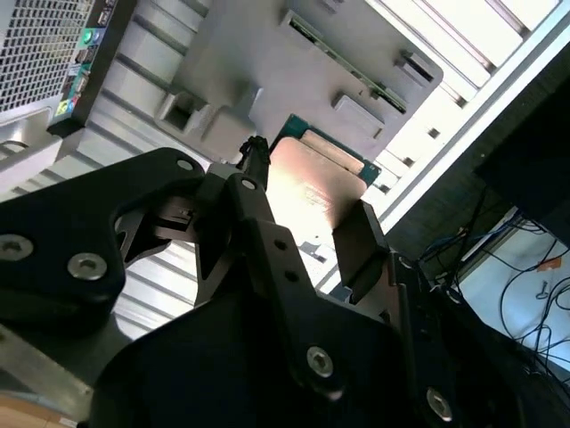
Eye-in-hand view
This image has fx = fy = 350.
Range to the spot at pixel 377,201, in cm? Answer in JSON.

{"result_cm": 41.5}

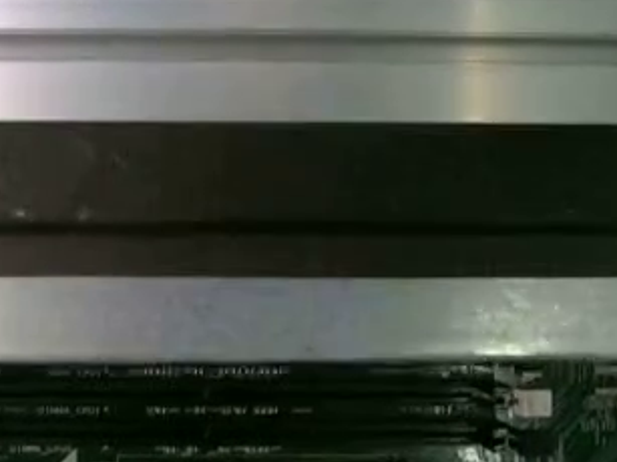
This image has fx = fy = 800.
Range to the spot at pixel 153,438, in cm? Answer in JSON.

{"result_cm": 20.6}

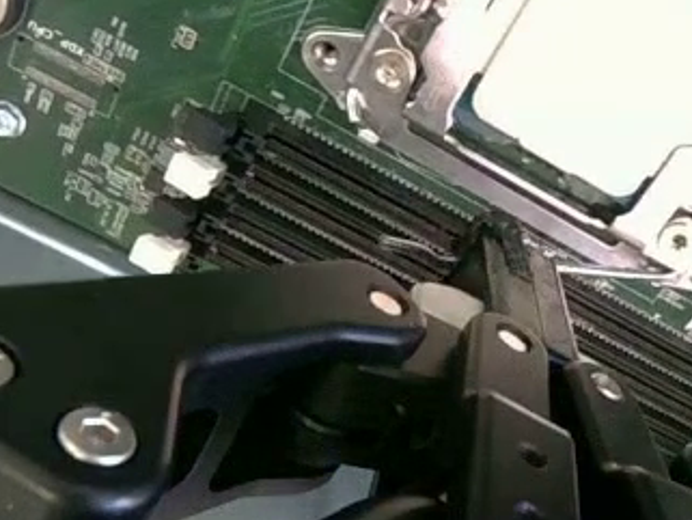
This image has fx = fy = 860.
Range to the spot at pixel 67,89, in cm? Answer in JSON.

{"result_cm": 18.7}

